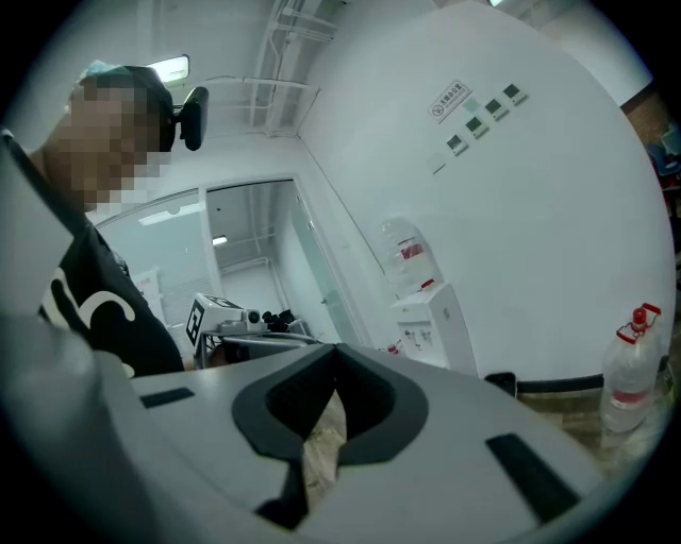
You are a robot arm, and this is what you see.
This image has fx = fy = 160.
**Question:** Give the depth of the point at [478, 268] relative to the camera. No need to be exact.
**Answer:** 0.7 m

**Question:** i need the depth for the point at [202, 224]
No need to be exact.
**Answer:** 1.1 m

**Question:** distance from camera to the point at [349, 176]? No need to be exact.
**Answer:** 1.3 m

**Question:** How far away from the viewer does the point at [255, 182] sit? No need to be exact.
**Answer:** 1.4 m

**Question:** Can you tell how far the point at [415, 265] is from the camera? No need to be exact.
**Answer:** 0.8 m

